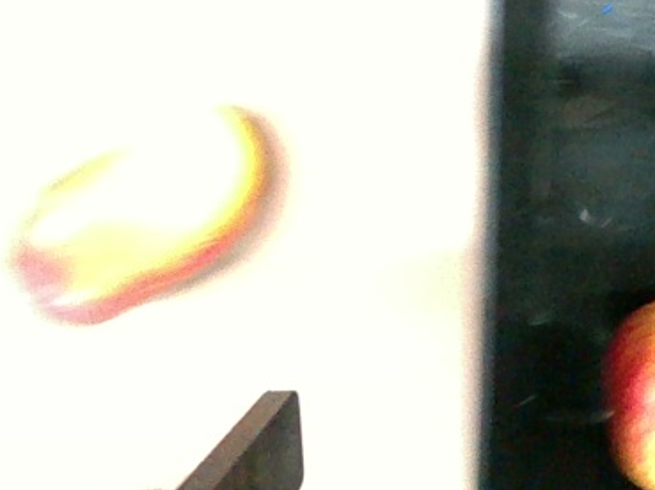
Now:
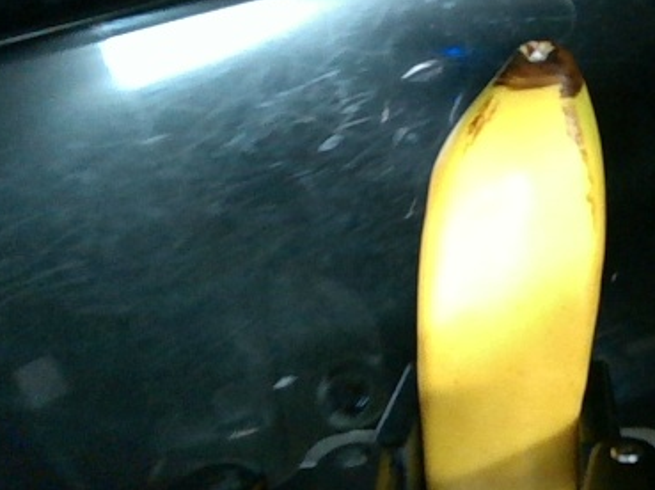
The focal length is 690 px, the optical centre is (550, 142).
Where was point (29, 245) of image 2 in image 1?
out of view
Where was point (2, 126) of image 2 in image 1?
out of view
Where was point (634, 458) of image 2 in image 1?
on the gripper
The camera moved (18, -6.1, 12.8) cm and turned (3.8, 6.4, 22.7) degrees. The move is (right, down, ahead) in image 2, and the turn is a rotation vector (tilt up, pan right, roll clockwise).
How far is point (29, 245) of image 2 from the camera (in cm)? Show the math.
In image 1: out of view, so can't triangulate
Estimated depth ~ 17.1 cm
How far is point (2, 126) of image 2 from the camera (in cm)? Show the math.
In image 1: out of view, so can't triangulate
Estimated depth ~ 16.5 cm
